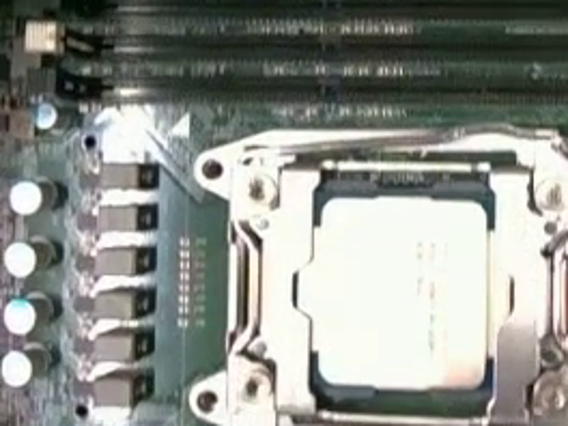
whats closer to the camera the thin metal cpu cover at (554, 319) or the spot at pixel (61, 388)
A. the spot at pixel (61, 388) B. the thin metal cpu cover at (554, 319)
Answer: B.
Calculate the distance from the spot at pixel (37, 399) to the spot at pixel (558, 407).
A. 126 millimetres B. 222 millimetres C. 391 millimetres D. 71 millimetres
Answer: A.
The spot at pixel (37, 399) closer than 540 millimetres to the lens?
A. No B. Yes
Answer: B.
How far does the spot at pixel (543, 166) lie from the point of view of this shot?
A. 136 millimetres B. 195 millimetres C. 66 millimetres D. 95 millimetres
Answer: B.
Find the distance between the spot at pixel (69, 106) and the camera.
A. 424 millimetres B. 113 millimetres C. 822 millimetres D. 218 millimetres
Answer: D.
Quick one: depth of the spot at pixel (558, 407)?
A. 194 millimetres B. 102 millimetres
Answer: A.
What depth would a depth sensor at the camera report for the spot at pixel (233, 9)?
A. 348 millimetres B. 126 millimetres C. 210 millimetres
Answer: C.
